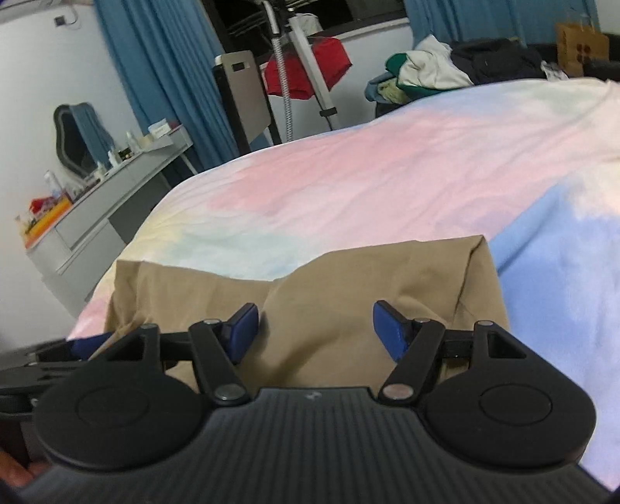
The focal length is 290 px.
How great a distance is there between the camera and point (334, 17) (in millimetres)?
1345

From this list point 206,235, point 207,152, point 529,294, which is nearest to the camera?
point 529,294

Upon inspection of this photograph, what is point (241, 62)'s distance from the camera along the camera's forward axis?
3.018 ft

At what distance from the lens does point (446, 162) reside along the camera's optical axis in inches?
12.27

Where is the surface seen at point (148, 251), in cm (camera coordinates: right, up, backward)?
(-27.7, -1.5, -42.6)

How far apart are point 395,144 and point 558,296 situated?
1.002 feet

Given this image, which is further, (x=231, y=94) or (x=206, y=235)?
(x=231, y=94)

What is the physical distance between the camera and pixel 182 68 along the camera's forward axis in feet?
4.69

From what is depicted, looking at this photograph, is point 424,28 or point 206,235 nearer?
point 206,235

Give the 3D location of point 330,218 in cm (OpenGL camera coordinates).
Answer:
(1.7, 2.6, -31.5)

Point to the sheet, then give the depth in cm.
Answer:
(349,175), 37.2 cm

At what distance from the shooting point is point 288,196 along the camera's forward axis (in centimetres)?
38.4

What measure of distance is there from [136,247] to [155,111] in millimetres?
1642

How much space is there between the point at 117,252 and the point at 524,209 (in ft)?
4.62

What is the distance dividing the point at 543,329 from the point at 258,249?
28.0 centimetres

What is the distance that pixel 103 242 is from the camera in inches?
40.69

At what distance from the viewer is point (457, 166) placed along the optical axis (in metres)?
0.30

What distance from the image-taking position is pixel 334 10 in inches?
51.50
